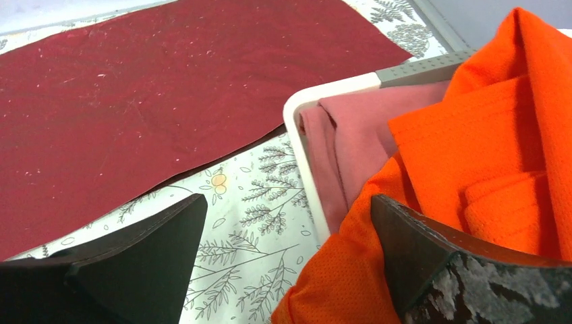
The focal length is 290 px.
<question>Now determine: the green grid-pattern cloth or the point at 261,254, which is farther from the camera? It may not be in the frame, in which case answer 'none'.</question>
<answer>none</answer>
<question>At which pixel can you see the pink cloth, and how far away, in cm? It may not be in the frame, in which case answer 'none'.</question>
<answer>364,135, 16 centimeters</answer>
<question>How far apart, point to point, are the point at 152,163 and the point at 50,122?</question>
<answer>14 centimeters</answer>
